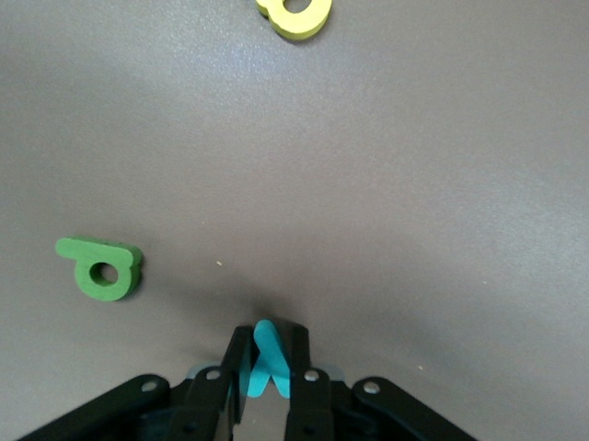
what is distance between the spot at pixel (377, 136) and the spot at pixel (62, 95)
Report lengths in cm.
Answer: 13cm or so.
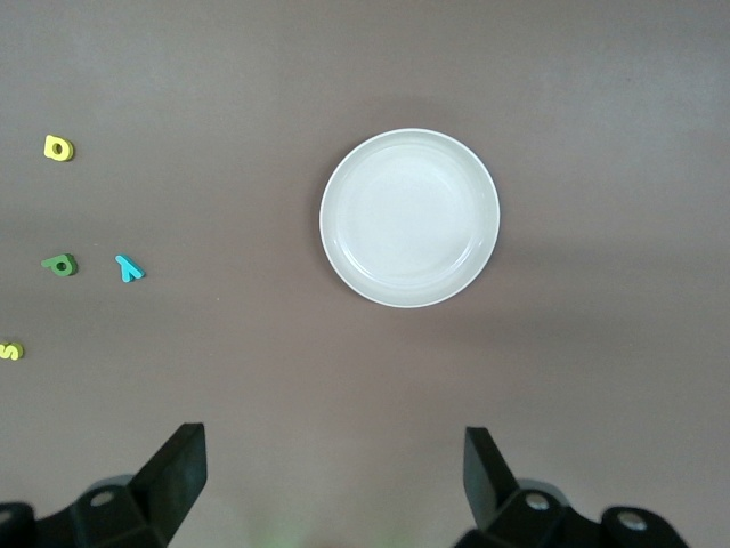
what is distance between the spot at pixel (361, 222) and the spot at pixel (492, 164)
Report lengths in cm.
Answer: 16cm or so.
